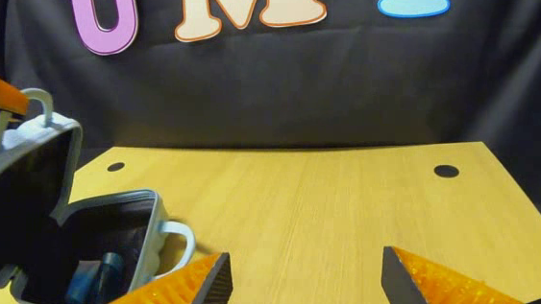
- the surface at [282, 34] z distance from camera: 0.649 m
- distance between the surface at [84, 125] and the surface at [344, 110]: 0.800 m
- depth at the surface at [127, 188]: 0.681 m
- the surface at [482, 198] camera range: 0.468 m
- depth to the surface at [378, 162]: 0.662 m
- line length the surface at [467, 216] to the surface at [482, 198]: 0.072 m
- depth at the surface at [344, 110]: 0.706 m
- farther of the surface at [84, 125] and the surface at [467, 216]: the surface at [84, 125]
